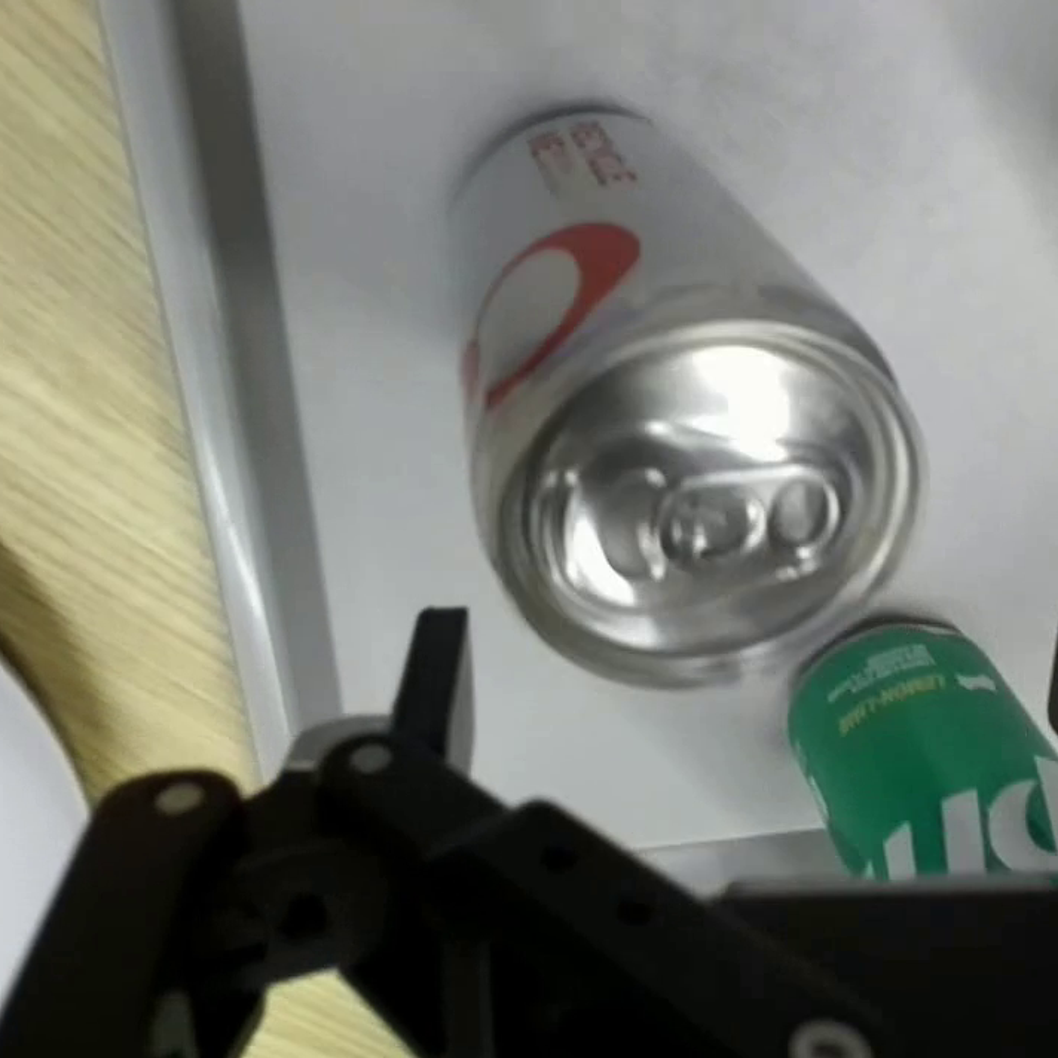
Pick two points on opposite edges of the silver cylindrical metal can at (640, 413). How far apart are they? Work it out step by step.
Real span: about 5.7 cm
Opposite edges: (489, 561), (794, 263)
Span in pixels = sqrt((794 - 489)^2 + (561 - 263)^2) = 426 px
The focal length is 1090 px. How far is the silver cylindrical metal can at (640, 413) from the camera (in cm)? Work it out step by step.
Depth = focal length * real span / span in pixels = 1090 * 5.7 / 426 = 14.6 cm
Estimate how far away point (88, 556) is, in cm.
24.7
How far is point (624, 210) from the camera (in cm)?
16.1
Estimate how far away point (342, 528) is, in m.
0.25
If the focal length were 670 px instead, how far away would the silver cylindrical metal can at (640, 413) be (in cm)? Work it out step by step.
Depth = focal length * real span / span in pixels = 670 * 5.7 / 426 = 9.0 cm
